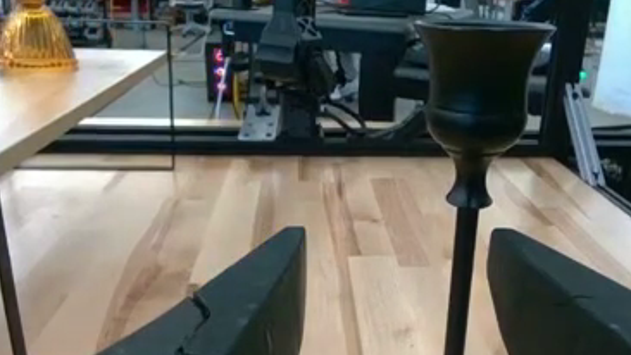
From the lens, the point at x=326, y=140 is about 81 cm away.
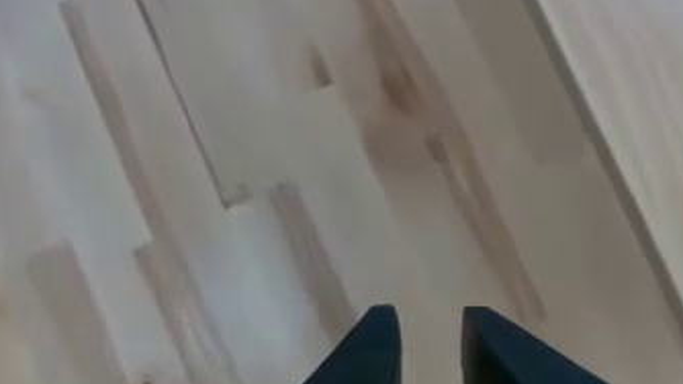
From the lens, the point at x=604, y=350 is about 37 cm away.
